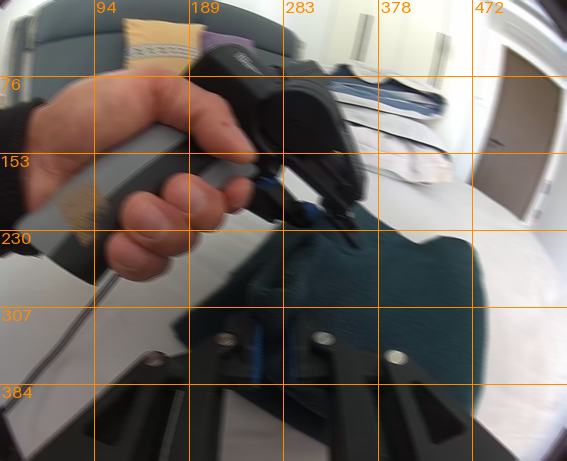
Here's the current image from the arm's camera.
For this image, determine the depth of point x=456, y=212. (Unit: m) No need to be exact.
Around 0.57 metres

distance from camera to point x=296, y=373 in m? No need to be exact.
Around 0.07 metres

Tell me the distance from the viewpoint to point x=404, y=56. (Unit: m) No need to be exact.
Around 1.84 metres

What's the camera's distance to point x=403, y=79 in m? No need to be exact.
Around 0.67 metres

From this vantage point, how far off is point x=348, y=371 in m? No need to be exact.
Around 0.06 metres

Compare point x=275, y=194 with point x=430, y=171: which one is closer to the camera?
Point x=275, y=194

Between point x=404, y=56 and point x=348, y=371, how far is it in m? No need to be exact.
Around 2.97 metres

